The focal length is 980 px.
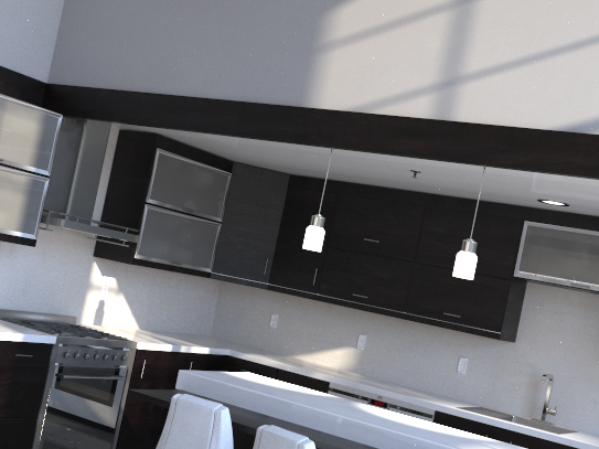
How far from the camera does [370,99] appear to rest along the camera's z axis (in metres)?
5.02

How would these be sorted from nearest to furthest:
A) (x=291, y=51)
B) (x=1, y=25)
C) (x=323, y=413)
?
(x=323, y=413) → (x=291, y=51) → (x=1, y=25)

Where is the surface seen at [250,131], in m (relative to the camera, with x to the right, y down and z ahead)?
(-0.26, -0.50, 5.33)

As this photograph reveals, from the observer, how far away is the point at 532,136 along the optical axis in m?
4.53

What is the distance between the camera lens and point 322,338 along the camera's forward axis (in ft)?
24.9

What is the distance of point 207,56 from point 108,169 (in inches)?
62.2

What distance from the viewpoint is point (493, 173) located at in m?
5.42

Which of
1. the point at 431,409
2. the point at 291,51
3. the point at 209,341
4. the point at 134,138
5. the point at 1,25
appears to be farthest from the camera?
the point at 209,341

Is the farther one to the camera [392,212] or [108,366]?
[392,212]

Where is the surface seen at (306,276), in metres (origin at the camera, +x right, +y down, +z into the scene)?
(0.05, 0.39, 7.36)

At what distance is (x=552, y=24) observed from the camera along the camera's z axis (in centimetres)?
459

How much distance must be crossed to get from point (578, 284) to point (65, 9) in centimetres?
372

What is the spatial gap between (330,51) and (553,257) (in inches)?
88.8

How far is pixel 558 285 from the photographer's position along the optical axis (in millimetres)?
6398

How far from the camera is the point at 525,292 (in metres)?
6.84

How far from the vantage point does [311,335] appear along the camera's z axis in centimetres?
764

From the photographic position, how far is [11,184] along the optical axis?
565 centimetres

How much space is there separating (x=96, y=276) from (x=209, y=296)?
54.2 inches

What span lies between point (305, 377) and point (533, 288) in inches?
67.3

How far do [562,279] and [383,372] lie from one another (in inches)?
62.7

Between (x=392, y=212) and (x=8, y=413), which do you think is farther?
(x=392, y=212)

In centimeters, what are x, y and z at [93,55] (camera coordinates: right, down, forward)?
(-127, -104, 606)

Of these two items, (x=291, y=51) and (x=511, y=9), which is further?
(x=291, y=51)
